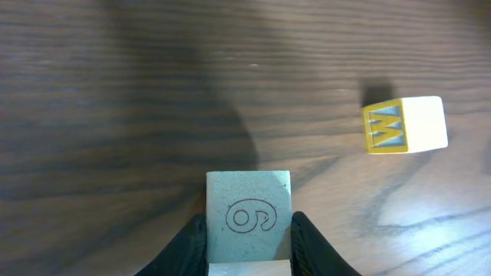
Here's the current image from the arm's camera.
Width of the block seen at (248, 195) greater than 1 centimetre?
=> Yes.
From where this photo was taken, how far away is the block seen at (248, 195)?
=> About 8.6 centimetres.
